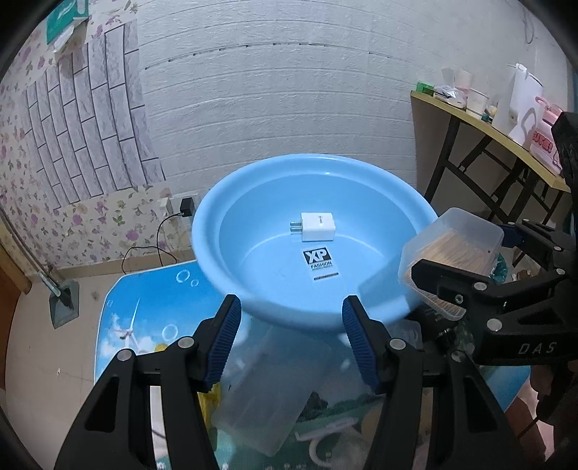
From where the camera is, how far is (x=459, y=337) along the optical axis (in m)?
0.165

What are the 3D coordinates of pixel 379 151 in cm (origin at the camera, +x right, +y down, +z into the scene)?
(34.1, -34.6, 75.5)

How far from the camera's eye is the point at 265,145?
0.669 m

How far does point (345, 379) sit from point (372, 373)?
14.1cm

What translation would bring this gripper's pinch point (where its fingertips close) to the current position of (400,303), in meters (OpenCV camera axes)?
(0.075, 0.007, 0.002)

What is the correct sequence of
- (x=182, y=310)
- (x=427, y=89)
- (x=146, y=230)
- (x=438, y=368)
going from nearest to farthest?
(x=438, y=368), (x=182, y=310), (x=427, y=89), (x=146, y=230)

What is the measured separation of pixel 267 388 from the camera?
6.85 inches

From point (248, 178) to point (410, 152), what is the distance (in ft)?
2.616

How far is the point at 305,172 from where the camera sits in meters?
0.303

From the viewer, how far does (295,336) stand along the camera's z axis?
0.700 ft

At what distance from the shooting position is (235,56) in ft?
1.443

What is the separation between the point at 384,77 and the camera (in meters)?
0.538

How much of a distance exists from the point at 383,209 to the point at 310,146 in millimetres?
511

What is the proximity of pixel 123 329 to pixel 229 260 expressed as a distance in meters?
0.175

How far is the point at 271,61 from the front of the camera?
0.472 m

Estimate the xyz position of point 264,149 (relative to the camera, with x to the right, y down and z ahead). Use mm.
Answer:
(-85, -303, 678)

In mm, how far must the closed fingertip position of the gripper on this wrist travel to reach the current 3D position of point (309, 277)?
133

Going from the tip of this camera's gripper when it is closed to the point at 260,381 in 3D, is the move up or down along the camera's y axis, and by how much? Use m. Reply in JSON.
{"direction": "down", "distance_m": 0.097}

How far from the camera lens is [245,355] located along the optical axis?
0.198 m

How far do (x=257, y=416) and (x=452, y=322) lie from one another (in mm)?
224

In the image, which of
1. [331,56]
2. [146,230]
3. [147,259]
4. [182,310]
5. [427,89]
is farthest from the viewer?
[147,259]

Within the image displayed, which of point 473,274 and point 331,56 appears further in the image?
point 331,56

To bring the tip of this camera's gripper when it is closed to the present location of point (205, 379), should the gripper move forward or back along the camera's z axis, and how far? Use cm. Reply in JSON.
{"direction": "back", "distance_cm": 6.9}

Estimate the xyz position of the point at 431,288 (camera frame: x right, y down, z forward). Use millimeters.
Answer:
(81, 27, 107)

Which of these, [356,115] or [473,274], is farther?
[356,115]

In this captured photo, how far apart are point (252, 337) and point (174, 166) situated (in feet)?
2.149

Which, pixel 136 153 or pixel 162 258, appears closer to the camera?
pixel 136 153
